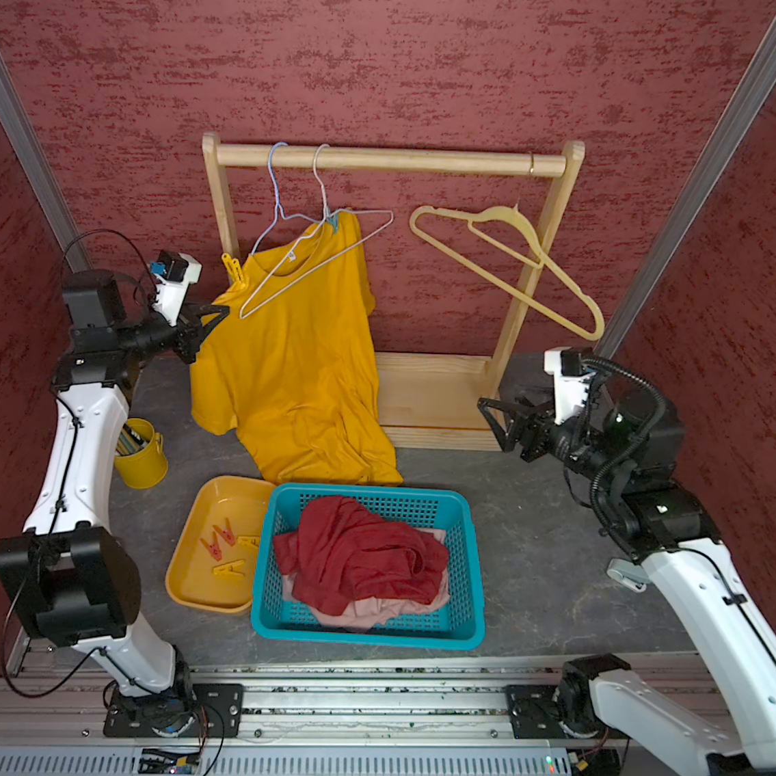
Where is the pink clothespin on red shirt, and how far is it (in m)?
(228, 534), 0.924 m
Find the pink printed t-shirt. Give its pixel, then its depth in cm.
(370, 613), 80.3 cm
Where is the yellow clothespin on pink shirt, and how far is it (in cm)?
(228, 567), 88.5 cm
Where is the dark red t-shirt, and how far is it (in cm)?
(340, 557), 76.5 cm
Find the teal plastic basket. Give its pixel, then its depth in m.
(452, 624), 0.825 m
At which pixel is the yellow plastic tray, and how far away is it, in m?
(212, 568), 0.881 m
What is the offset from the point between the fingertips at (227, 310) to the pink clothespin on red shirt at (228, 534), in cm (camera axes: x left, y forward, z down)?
3.6, 16.7, 38.6
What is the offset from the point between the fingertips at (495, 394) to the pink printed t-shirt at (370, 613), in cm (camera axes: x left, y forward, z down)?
17.0, 10.6, 35.3
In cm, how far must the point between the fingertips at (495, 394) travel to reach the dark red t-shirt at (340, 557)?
33.9
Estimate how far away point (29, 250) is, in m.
0.89
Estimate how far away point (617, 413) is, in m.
0.53
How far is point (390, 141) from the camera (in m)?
0.85
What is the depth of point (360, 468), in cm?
101.1
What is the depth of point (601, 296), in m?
1.13
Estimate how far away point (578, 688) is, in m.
0.67
